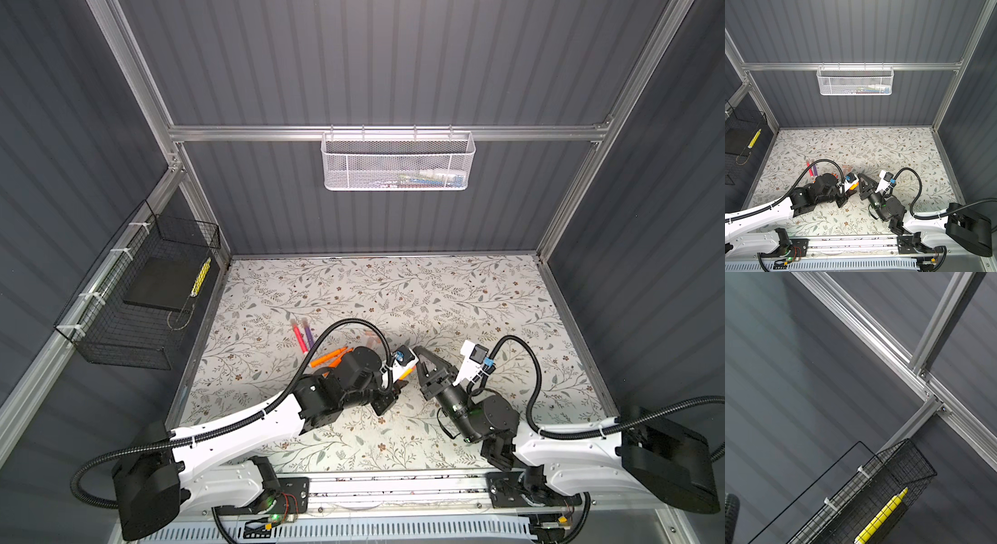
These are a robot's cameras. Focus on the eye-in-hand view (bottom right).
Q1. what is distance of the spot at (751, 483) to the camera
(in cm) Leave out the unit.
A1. 74.9

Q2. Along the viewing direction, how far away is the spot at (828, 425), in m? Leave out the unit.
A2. 0.832

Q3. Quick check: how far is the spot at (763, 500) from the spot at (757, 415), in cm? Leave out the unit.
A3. 16.6

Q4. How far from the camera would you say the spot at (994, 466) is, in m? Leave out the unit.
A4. 0.851

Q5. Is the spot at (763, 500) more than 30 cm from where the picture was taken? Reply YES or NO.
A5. YES.

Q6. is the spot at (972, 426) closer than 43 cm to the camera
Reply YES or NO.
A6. NO.

